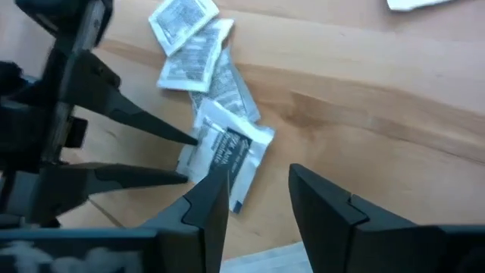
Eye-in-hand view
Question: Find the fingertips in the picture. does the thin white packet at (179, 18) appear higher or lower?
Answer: higher

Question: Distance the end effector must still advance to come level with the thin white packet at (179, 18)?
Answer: 113 millimeters

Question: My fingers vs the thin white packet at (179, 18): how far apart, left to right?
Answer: 58 millimeters to the left

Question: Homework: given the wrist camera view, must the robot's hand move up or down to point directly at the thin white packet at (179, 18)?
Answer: up

